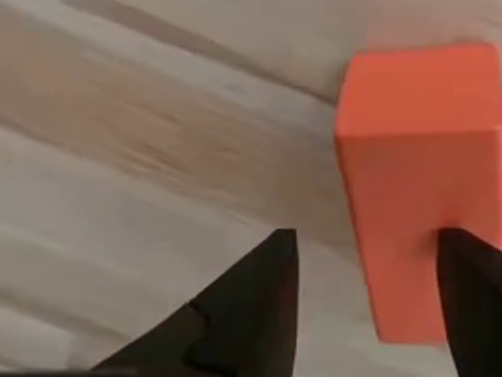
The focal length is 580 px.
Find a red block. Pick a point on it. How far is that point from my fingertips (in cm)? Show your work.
Where the fingertips would meet: pixel (379, 250), depth ≈ 10.9 cm
Red block: pixel (424, 120), depth ≈ 9.9 cm
Ahead = object depth - fingertip depth = 9.9 - 10.9 = -1.0 cm
Right of the fingertips ≈ 0.7 cm
Down from the fingertips ≈ -2.4 cm
Total distance = √(ahead² + right² + down²) = √((-1.0)² + 0.7² + (-2.4)²) = 2.7 cm
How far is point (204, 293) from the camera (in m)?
0.078
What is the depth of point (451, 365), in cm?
18.5
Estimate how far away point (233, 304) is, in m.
0.073
